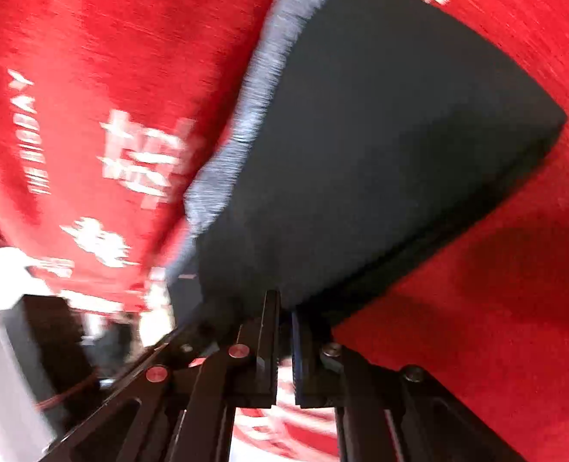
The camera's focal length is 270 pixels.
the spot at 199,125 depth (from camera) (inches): 11.9
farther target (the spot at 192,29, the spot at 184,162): spot at 184,162
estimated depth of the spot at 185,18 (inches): 6.9
